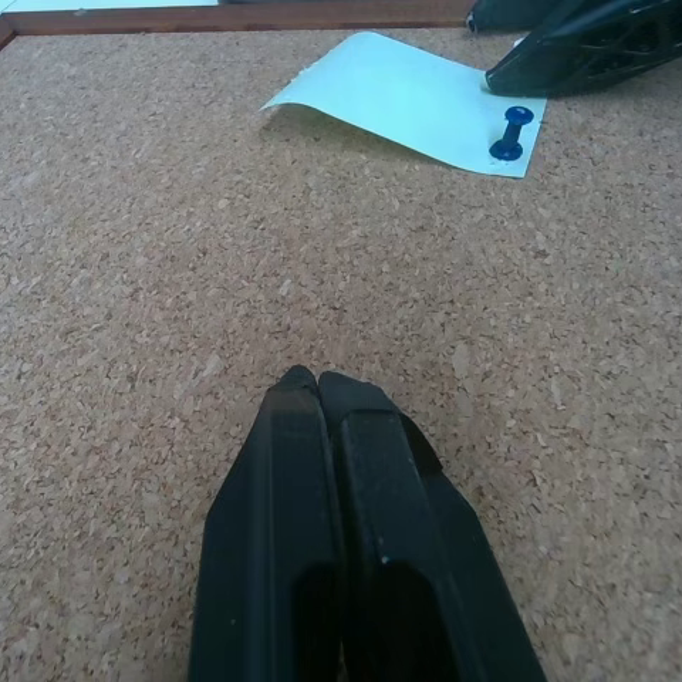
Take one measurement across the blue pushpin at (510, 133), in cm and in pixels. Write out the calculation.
Actual size ≈ 1.3 cm
Opposite edges: (502, 160), (520, 106)
Size in pixels = √((520 - 502)² + (160 - 106)²) = 57 px
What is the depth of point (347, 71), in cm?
16.8
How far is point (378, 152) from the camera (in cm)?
15.3
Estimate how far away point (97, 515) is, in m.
0.098
